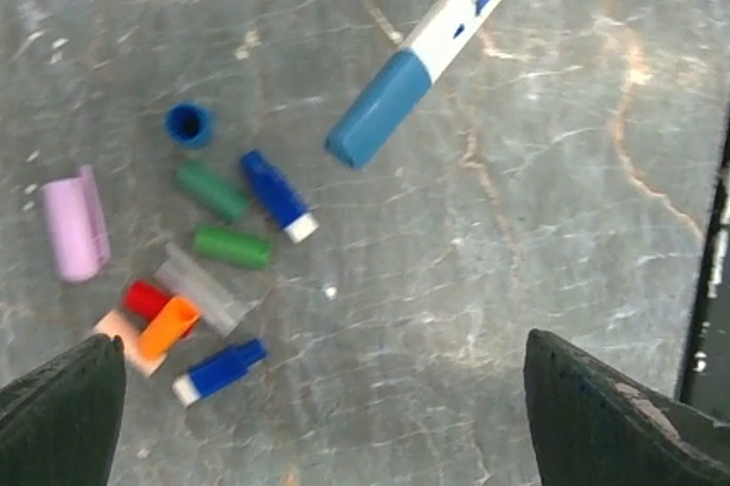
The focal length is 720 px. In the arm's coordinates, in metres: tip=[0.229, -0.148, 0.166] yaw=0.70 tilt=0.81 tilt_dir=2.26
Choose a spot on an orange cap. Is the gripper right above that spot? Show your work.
Orange cap: at (176, 317)
Going straight down, the gripper lands at: (321, 279)
Gap right in the image ≈ -0.059 m
Gap up in the image ≈ -0.012 m
Image right, in the arm's axes = (cos(yaw), sin(yaw)) = (cos(0.70), sin(0.70)) = (0.765, 0.644)
Image up, in the arm's axes = (-sin(yaw), cos(yaw)) = (-0.644, 0.765)
Move = gap right × image right + gap up × image up = -0.059 × (0.765, 0.644) + (-0.012) × (-0.644, 0.765) = (-0.037, -0.047) m
Goal = tip + move = (0.229, -0.148) + (-0.037, -0.047) = (0.192, -0.195) m
Distance to move = √((-0.037)² + (-0.047)²) = 0.060 m
Lined up (within 0.02 m)? 0.060 ≥ 0.02, so no
